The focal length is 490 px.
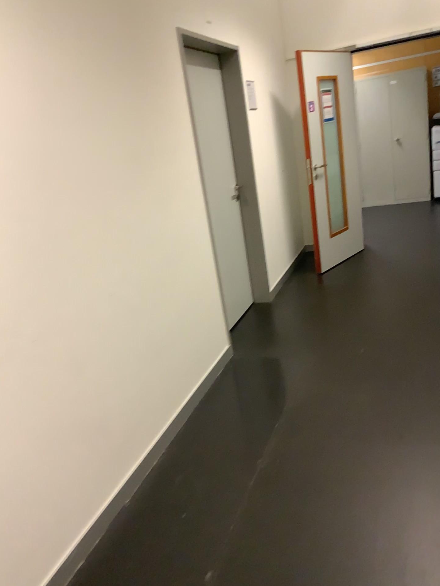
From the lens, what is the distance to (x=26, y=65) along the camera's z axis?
1.64 meters

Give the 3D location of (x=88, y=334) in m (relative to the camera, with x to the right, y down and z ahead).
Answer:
(-0.52, 0.16, 1.93)

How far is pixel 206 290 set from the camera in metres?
3.08

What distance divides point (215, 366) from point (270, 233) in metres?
1.70

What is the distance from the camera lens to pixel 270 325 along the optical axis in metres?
3.77

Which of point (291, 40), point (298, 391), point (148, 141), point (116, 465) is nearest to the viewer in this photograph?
point (116, 465)

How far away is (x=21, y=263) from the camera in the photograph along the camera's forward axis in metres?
1.61

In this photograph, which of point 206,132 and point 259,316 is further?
point 259,316

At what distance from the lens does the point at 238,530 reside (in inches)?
72.7

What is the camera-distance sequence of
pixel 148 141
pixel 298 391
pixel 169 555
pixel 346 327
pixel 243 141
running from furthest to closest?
pixel 243 141 → pixel 346 327 → pixel 298 391 → pixel 148 141 → pixel 169 555

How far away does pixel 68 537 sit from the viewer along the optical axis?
1.79m

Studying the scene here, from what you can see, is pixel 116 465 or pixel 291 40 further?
pixel 291 40

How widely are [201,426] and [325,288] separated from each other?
222 cm

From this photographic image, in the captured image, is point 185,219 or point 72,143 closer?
point 72,143

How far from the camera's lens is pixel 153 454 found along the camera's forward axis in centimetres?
233

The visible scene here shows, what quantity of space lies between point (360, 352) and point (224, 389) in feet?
2.94

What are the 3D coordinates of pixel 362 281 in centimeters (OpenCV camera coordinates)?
(128, -10, 439)

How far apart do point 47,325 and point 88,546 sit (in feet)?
2.81

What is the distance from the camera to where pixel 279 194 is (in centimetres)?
475

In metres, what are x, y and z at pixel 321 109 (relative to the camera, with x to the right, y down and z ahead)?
(0.95, -1.72, 4.56)

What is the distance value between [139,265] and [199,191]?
0.88 meters

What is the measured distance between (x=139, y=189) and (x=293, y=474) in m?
1.46

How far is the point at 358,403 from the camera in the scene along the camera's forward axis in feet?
8.27
